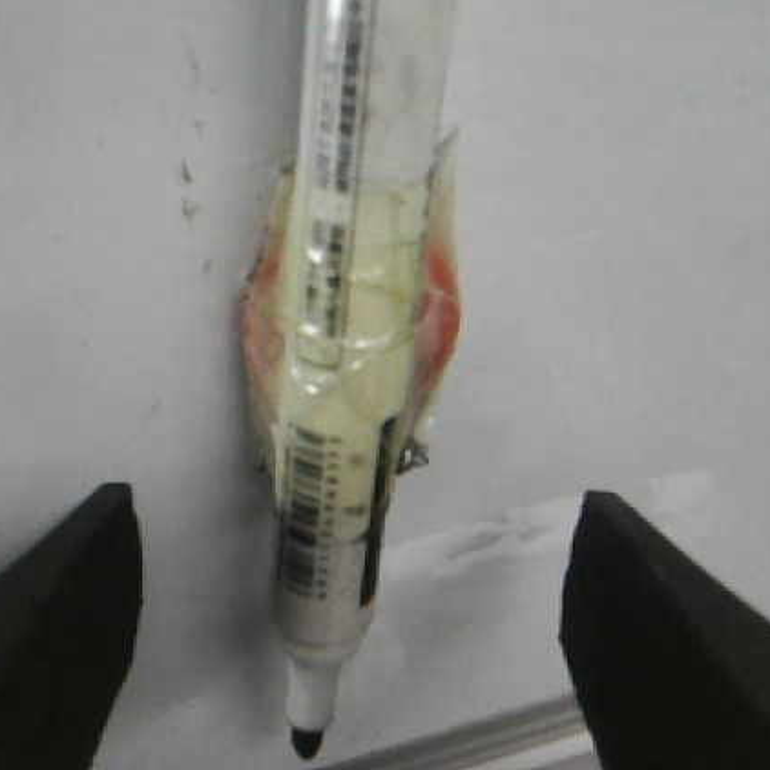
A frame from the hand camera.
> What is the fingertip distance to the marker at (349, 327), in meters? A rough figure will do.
0.03 meters.
